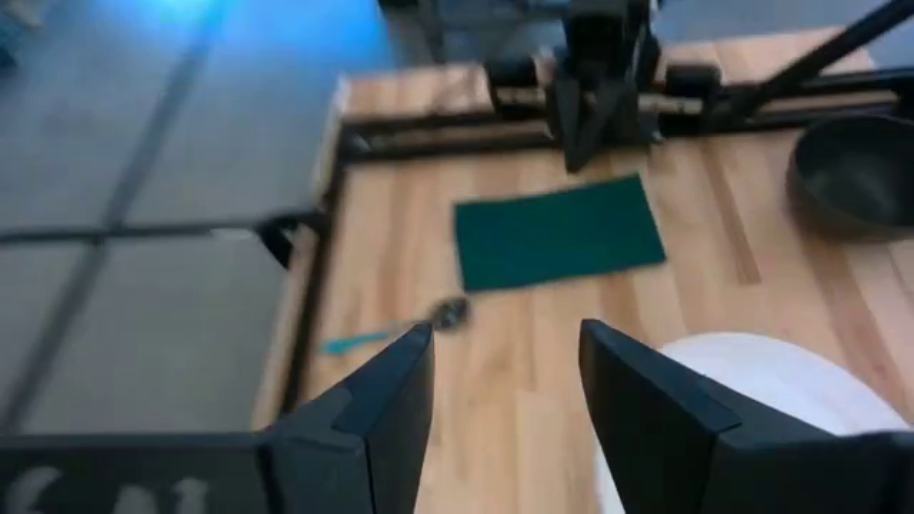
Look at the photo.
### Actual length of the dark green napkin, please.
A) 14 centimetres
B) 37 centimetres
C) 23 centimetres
C

